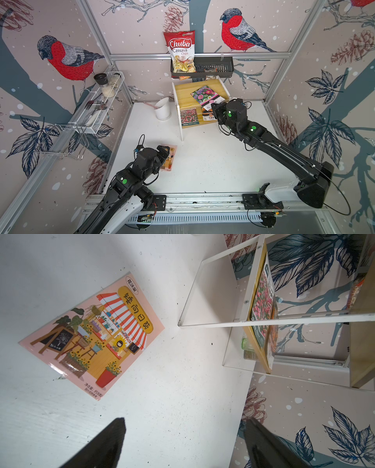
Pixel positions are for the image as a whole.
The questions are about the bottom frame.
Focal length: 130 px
Is the pink seed packet at (x=91, y=335) leftwards compared to the claw?
Yes
How far must you still advance to be level with the pink seed packet at (x=91, y=335) in mm?
120
Along the gripper frame's vertical axis, how far is the pink seed packet at (x=91, y=335) from where the gripper points in mm? Positive means down.
-16
